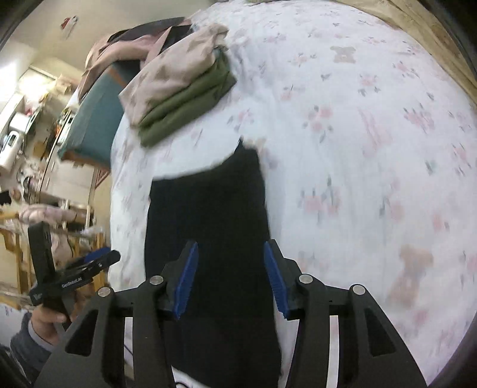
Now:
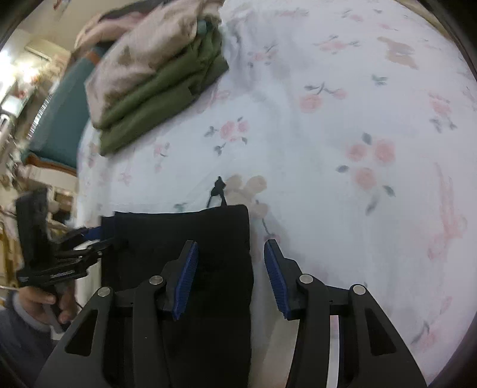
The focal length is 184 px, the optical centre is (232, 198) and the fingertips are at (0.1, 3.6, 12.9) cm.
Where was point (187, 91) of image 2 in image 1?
[212, 97]
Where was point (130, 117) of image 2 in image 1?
[170, 116]
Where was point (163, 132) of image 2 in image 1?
[196, 124]
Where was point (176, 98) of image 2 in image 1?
[205, 101]
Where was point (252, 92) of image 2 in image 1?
[253, 96]
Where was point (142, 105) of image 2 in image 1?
[180, 107]
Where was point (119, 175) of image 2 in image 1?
[160, 158]
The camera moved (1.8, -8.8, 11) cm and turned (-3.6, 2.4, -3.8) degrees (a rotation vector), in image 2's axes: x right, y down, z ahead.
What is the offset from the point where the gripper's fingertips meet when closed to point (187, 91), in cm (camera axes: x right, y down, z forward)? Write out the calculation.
Same point in image 1: (212, 97)
Lens distortion: too large to triangulate
Depth ≈ 20.5 cm
Right of the camera ≈ -5.9 cm
Down from the camera ≈ -13.9 cm
From the fingertips = (right, down, depth) - fingertips = (-5.9, -13.9, 20.5) - (0.1, 3.6, 12.9) = (-6.0, -17.5, 7.6) cm
Would the fingertips close on that exact spot? no
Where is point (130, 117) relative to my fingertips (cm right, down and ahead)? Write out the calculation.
Same point in image 1: (170, 116)
Lens distortion: too large to triangulate
Depth ≈ 23.7 cm
Right of the camera ≈ -16.0 cm
Down from the camera ≈ -12.8 cm
From the fingertips = (right, down, depth) - fingertips = (-16.0, -12.8, 23.7) - (0.1, 3.6, 12.9) = (-16.1, -16.4, 10.8) cm
Would the fingertips close on that exact spot? no
